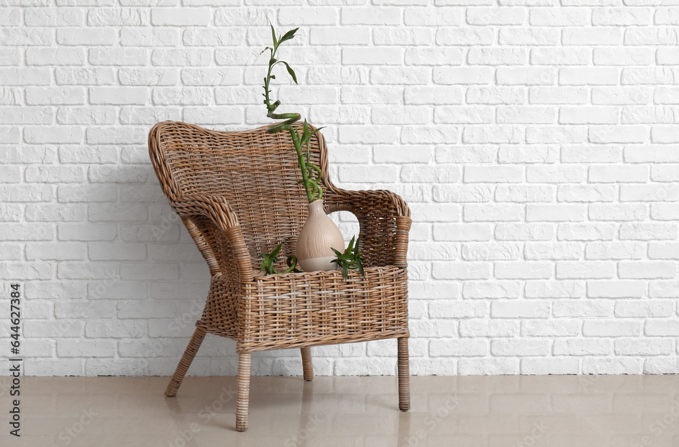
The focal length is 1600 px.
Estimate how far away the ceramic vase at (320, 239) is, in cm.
459.7
